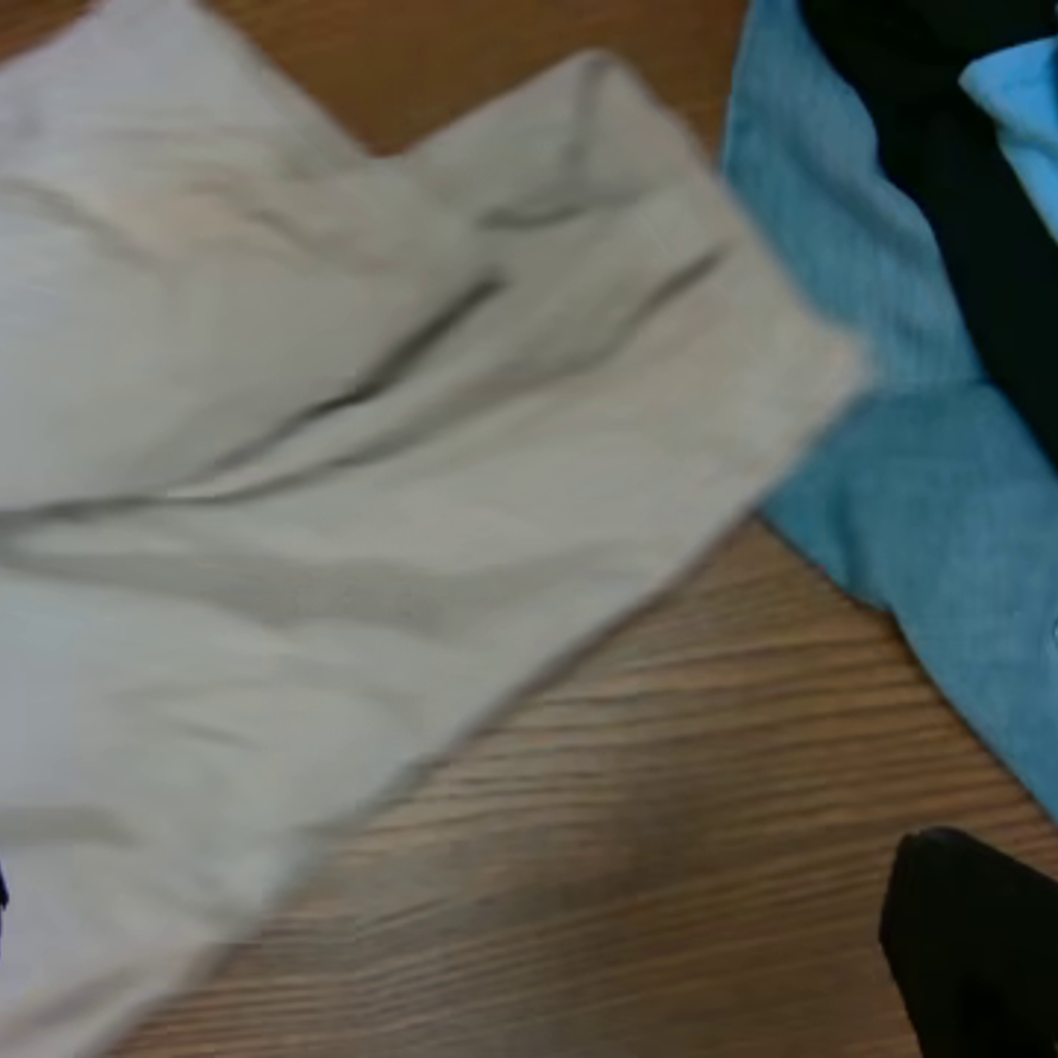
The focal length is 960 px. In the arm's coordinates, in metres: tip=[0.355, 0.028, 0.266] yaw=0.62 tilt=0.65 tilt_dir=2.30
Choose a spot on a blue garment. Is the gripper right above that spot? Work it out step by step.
Blue garment: at (930, 509)
Spot straight below the gripper: (500, 776)
Gap right in the image ≈ 0.161 m
Gap up in the image ≈ 0.098 m
Image right, in the arm's axes = (cos(yaw), sin(yaw)) = (cos(0.62), sin(0.62)) = (0.814, 0.581)
Image up, in the arm's axes = (-sin(yaw), cos(yaw)) = (-0.581, 0.814)
Move = gap right × image right + gap up × image up = 0.161 × (0.814, 0.581) + 0.098 × (-0.581, 0.814) = (0.074, 0.173) m
Target = tip + move = (0.355, 0.028) + (0.074, 0.173) = (0.429, 0.201) m
Distance to move = √(0.074² + 0.173²) = 0.188 m
Lined up (within 0.02 m)? 0.188 ≥ 0.02, so no
